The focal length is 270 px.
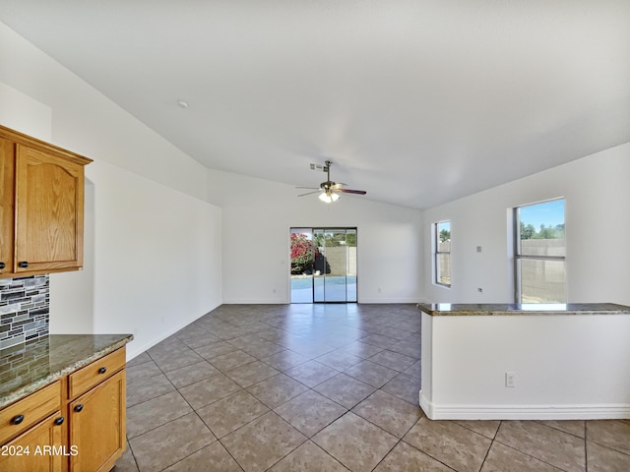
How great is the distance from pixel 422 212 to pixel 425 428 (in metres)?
5.57

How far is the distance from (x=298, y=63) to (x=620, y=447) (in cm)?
375

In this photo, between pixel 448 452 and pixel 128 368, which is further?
pixel 128 368

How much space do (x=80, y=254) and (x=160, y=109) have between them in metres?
2.24

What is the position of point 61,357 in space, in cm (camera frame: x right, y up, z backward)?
(-151, -72, -158)

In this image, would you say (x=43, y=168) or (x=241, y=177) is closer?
(x=43, y=168)

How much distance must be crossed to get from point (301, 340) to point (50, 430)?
330 cm

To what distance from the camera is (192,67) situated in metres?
2.36

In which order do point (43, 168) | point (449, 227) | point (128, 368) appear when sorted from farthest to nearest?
point (449, 227), point (128, 368), point (43, 168)

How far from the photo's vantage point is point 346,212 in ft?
22.9

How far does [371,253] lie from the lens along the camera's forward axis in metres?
6.95

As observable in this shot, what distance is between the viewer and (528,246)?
3723mm

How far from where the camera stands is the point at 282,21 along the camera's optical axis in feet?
5.52

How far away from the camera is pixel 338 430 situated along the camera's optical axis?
7.30ft

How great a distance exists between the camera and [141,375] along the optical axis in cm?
322

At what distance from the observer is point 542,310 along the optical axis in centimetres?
231

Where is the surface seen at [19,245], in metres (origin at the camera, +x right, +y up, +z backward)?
(-1.79, -0.06, -1.61)

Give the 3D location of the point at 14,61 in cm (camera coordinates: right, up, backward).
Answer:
(-255, 148, -225)

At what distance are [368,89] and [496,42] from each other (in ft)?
2.94

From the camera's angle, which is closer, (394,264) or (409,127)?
(409,127)

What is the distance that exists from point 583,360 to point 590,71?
2.28 meters

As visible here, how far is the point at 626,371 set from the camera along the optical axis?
7.52 ft

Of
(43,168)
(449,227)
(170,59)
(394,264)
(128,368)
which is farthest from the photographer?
(394,264)
